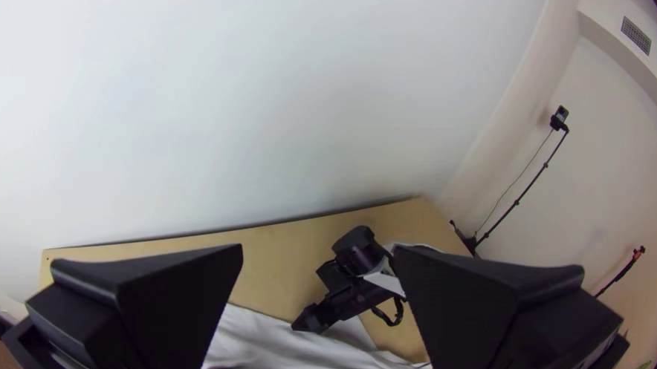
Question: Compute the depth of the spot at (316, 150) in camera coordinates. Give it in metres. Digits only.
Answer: 0.549

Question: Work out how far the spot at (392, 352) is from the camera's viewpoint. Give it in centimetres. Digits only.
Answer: 45.3

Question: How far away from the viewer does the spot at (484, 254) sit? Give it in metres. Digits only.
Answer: 1.636

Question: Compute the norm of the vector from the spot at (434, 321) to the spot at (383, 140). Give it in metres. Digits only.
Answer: 0.599

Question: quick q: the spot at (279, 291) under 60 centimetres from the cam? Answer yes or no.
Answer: Yes

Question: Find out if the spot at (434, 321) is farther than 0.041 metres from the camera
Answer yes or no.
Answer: Yes

